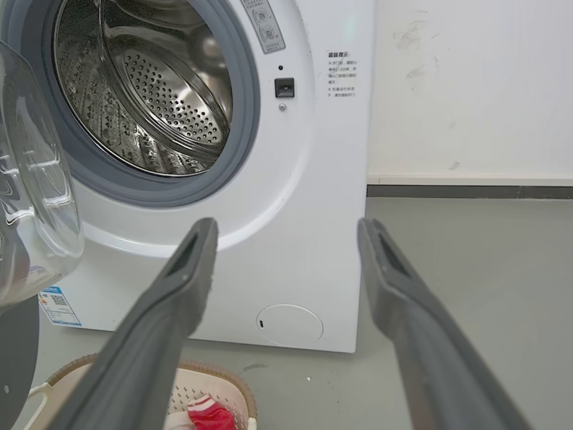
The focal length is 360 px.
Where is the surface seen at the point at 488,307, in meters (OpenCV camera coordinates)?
(0.415, 0.191, 0.740)

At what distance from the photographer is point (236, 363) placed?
66.7 cm

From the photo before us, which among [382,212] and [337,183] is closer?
[337,183]

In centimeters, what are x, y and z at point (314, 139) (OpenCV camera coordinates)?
(3.2, -9.0, 42.0)

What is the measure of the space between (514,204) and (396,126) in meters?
0.425

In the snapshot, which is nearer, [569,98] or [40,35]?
[40,35]

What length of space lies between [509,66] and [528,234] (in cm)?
43.0

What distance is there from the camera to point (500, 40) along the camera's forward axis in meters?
0.847

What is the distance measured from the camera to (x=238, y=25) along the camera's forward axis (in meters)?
0.386

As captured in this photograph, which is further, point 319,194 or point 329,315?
point 329,315

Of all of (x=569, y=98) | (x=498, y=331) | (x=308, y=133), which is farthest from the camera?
(x=569, y=98)

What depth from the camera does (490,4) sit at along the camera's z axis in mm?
809

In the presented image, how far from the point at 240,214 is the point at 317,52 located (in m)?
0.244

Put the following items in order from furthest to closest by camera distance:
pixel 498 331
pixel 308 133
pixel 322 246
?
1. pixel 498 331
2. pixel 322 246
3. pixel 308 133

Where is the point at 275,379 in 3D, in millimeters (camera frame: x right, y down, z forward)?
(-21, 294, 638)

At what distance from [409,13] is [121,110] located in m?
0.714

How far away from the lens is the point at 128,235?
0.570 meters

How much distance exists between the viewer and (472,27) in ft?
2.755

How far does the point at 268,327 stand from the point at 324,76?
0.430 meters

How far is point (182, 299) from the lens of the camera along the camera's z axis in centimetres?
8.4

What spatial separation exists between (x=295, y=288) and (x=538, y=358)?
467 millimetres

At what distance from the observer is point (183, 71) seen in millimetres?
790

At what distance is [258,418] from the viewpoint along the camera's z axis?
58.3cm
